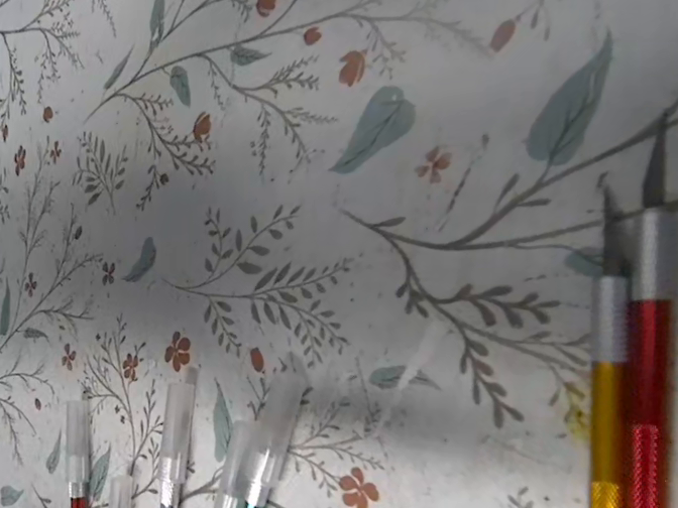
What's the depth of point column 376, row 463 in this frame in centimeters? Just the number.
=> 22.9
What's the depth of point column 489, row 314 in this frame in centimeters? Just the number.
=> 21.5
What's the depth of point column 503, row 234 in this frame in centimeters? Just the number.
=> 21.7
What's the depth of point column 124, row 125 in this frame in centimeters? Just the number.
=> 34.0
What's the depth of point column 139, row 97 in this frame in centimeters? Just the number.
=> 33.5
